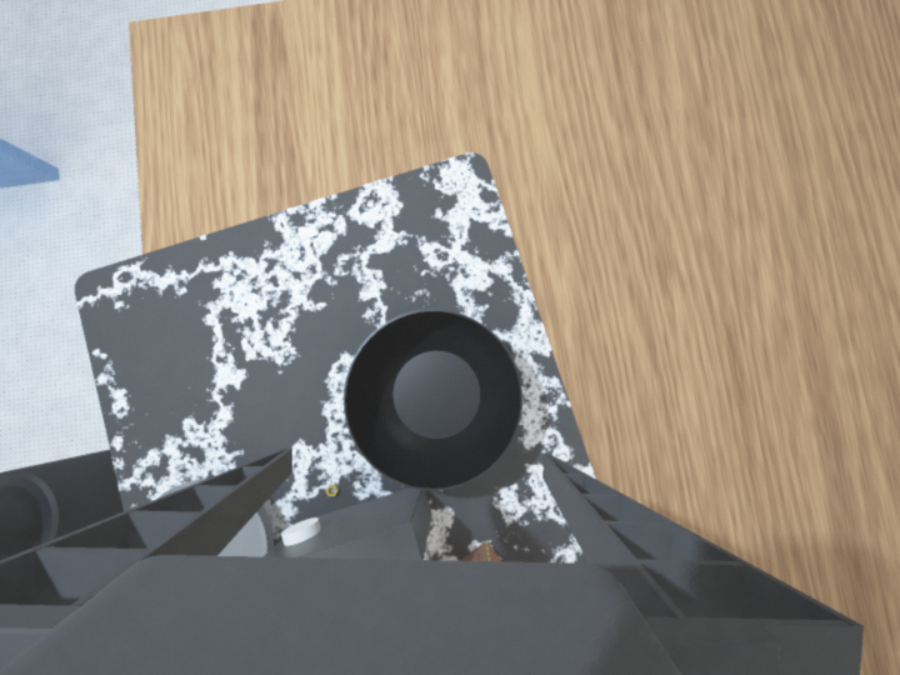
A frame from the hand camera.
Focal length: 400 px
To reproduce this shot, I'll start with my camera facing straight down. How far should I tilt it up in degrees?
6°

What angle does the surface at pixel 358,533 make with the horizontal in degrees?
89°

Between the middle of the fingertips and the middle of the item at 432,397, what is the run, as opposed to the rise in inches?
0.8 in

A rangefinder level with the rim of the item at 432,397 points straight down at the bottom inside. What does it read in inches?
2.4 in

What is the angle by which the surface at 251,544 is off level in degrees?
0°

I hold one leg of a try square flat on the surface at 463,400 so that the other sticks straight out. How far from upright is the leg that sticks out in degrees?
0°

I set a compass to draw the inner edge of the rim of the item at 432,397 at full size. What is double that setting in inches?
5.5 in

